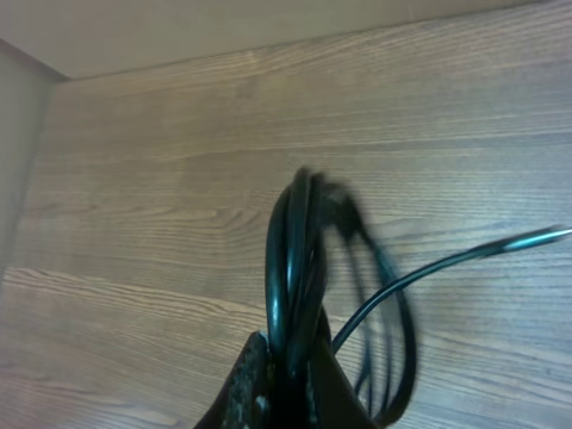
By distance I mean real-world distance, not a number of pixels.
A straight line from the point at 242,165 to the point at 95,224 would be 11.7 in long.
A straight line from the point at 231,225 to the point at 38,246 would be 16.6 in long.
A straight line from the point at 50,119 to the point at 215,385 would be 25.0 in long.
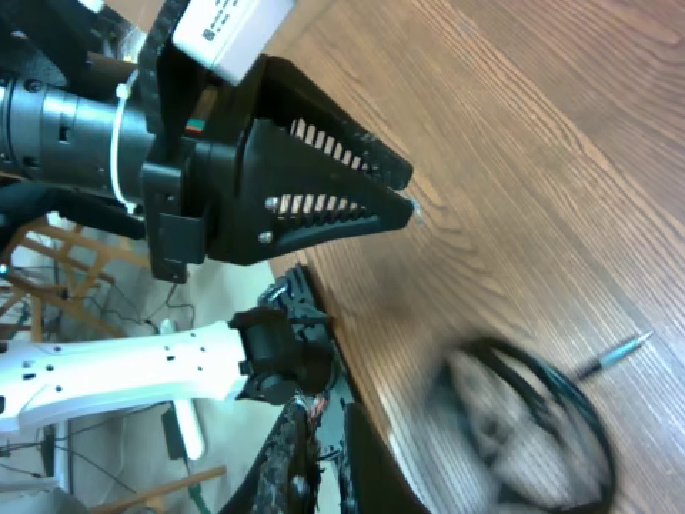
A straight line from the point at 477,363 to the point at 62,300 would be 83.5 in long.
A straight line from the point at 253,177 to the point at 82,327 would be 101.1 in long.
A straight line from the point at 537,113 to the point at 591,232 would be 6.1 in long.
